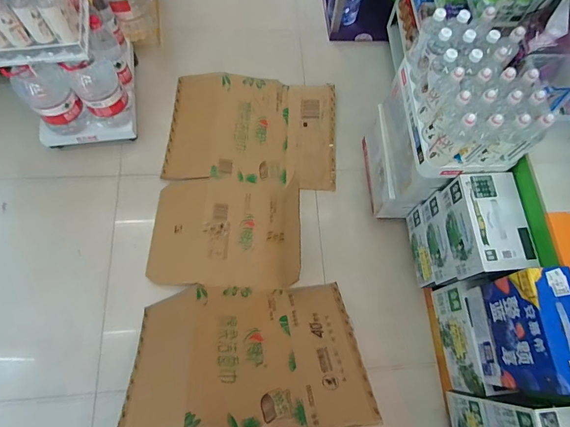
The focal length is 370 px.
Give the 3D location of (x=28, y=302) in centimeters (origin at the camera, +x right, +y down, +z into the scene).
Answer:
(-101.3, 35.2, 152.2)

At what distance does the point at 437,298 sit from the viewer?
1.268m

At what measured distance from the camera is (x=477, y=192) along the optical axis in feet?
3.306

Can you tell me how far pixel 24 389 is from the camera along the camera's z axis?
1.496m

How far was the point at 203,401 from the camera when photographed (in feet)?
3.151

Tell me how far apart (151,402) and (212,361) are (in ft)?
0.587

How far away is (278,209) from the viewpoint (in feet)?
4.884

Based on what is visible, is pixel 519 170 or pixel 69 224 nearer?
pixel 519 170

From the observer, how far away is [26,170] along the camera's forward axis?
1477mm

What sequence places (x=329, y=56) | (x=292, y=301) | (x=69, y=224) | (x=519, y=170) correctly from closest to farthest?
(x=519, y=170) → (x=292, y=301) → (x=69, y=224) → (x=329, y=56)

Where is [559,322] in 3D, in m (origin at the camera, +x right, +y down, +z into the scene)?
(0.610, 0.242, 0.801)

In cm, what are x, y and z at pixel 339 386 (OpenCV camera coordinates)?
(15.9, 49.6, 106.5)

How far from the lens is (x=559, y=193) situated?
3.323 ft

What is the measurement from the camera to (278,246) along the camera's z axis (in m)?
1.424

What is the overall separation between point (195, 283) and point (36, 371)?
2.707ft

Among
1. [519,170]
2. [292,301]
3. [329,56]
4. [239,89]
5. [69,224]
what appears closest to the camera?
[519,170]

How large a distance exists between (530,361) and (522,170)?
1.604ft

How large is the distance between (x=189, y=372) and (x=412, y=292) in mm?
868

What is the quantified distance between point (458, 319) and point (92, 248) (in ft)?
4.223

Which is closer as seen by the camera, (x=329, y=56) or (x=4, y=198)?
(x=4, y=198)

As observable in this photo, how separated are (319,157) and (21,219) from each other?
1.197 m

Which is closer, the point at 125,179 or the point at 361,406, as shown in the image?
the point at 361,406

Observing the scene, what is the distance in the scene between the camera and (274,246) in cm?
141.9
